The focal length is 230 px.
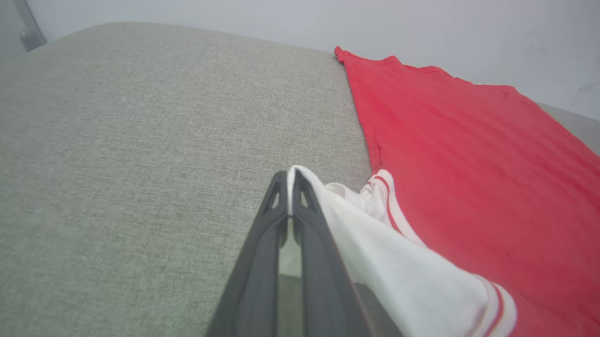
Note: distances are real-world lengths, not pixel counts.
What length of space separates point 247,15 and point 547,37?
2.290 feet

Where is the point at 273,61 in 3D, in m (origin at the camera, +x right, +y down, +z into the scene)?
(-0.033, -0.135, 0.304)

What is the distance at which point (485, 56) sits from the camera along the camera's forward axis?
53.3 centimetres

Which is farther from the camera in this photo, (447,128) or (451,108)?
(451,108)

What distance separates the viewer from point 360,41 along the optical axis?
1.740 ft

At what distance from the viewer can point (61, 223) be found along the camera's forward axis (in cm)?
12.6

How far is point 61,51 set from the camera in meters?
0.258

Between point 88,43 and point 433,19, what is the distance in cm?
62.8

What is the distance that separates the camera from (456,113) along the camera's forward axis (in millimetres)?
284

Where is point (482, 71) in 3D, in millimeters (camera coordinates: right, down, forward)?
(468, -229, 559)

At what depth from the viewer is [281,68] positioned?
0.950 ft

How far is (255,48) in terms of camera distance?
13.00 inches

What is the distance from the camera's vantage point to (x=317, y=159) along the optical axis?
0.186 metres

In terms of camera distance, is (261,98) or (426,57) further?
(426,57)

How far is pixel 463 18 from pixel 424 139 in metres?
0.451

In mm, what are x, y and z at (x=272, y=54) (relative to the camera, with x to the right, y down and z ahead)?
(-36, -151, 320)

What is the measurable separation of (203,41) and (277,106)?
7.54 inches

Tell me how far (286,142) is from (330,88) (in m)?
0.116

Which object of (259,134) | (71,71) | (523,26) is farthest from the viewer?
(523,26)

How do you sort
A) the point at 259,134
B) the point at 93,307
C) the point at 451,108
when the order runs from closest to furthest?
the point at 93,307 → the point at 259,134 → the point at 451,108

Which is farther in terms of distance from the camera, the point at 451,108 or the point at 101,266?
the point at 451,108

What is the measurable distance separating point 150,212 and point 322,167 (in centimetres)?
12.1

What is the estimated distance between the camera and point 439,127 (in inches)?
10.07
